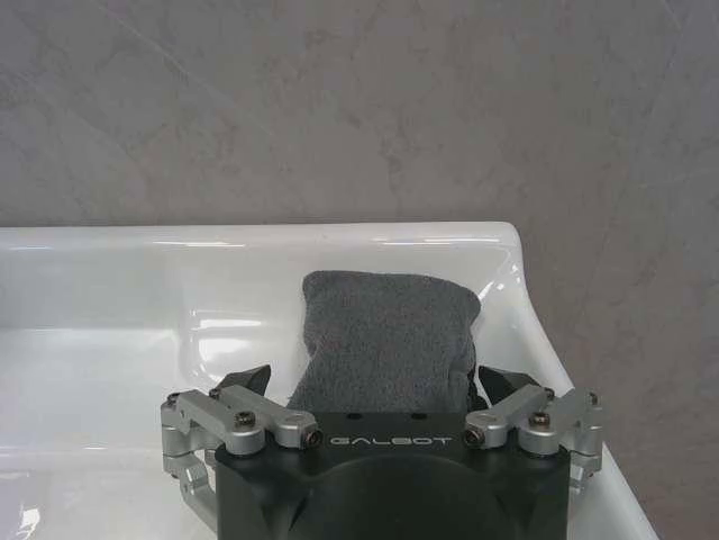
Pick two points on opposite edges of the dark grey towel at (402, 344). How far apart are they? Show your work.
Real size ≈ 9.1 cm
Endpoints: (304, 340), (473, 348)
Apparent size = √((473 − 304)² + (348 − 340)²) = 169 px
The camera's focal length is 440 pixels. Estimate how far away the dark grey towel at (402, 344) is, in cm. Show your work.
Distance from the camera = focal length × real size ÷ apparent size = 440 × 9.1 ÷ 169 = 23.7 cm
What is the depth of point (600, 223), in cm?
29.8
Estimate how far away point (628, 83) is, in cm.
24.7
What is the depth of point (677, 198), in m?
0.288
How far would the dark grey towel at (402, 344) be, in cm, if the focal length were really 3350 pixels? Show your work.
Distance from the camera = focal length × real size ÷ apparent size = 3350 × 9.1 ÷ 169 = 180.4 cm
